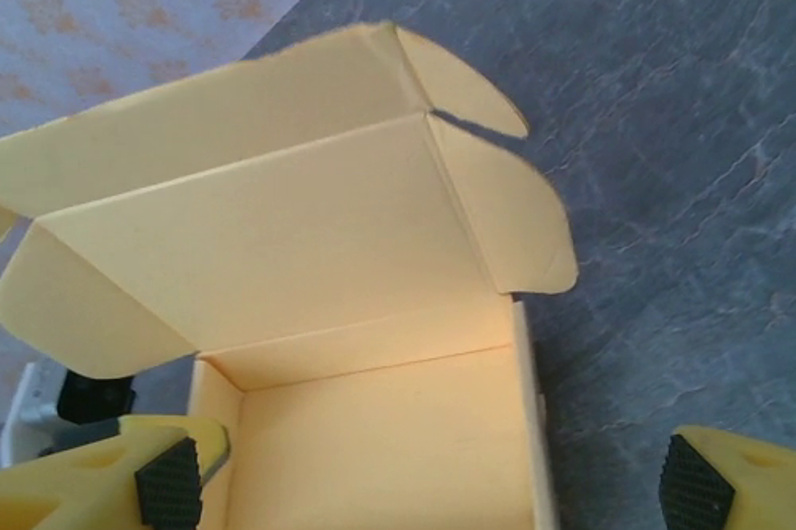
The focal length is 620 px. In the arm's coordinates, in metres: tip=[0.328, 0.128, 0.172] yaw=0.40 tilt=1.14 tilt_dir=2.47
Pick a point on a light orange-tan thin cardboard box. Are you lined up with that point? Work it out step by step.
Light orange-tan thin cardboard box: at (277, 217)
Going straight down, the gripper lands at: (792, 496)
Error right in the image ≈ -0.096 m
Error up in the image ≈ 0.084 m
Image right, in the arm's axes = (cos(yaw), sin(yaw)) = (cos(0.40), sin(0.40)) = (0.921, 0.389)
Image up, in the arm's axes = (-sin(yaw), cos(yaw)) = (-0.389, 0.921)
Move = error right × image right + error up × image up = -0.096 × (0.921, 0.389) + 0.084 × (-0.389, 0.921) = (-0.121, 0.040) m
Target = tip + move = (0.328, 0.128) + (-0.121, 0.040) = (0.207, 0.168) m
Length of the move = √((-0.121)² + 0.040²) = 0.127 m
Lined up (within 0.02 m)? 0.127 ≥ 0.02, so no
